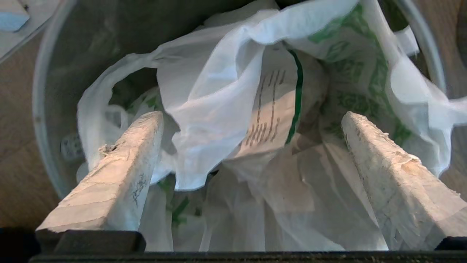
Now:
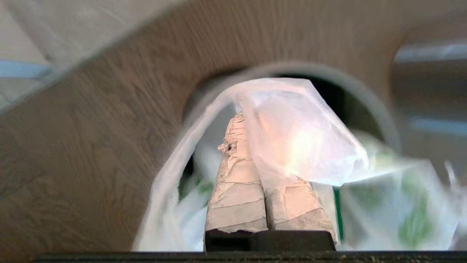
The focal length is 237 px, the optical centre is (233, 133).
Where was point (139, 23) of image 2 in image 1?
out of view
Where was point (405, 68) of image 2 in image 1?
out of view
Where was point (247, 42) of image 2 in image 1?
out of view
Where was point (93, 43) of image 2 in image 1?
out of view
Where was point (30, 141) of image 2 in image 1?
[17, 101]
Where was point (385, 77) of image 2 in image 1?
[455, 16]
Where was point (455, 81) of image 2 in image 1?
out of view
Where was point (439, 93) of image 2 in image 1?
out of view
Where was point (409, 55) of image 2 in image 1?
out of view
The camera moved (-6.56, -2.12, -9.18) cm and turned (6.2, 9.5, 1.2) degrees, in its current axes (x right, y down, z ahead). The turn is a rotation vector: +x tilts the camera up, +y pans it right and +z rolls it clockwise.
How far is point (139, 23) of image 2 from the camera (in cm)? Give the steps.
In image 1: out of view, so can't triangulate
Depth by eye: about 43.8 cm
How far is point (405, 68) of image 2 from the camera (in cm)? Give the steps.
In image 1: out of view, so can't triangulate
Depth by eye: about 50.8 cm
